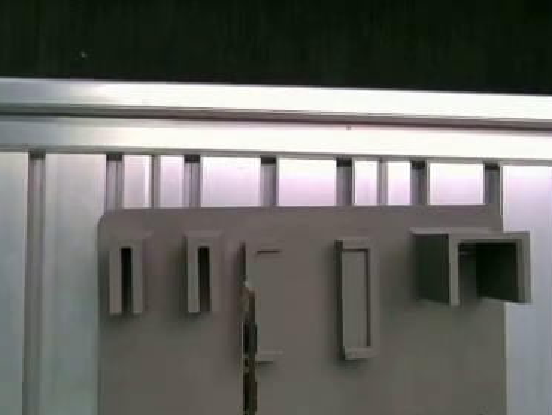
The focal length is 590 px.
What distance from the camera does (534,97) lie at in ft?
1.07

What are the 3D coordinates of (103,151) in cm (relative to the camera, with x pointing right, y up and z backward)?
(-8.8, 2.9, -29.5)

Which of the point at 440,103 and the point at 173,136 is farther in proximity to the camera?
the point at 440,103

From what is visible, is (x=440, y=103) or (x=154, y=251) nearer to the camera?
(x=154, y=251)

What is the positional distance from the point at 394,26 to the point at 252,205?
37.39 inches

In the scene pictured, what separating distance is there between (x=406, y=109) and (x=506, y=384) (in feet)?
0.49

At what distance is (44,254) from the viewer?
0.943 ft

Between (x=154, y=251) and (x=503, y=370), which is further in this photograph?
(x=503, y=370)

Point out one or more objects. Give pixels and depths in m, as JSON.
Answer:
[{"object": "grey moulded tray", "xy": [334, 409], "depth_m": 0.300}]

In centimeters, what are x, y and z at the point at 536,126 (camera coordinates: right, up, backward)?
(13.9, 4.4, -33.5)

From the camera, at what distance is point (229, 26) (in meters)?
1.11

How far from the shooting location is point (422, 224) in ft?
1.02

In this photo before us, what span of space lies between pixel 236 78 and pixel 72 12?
32.6cm

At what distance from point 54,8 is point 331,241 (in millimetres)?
955

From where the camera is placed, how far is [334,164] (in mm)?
312

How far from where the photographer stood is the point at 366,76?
3.755 ft

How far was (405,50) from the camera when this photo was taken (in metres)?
1.16

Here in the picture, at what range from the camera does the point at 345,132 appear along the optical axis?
0.32 meters
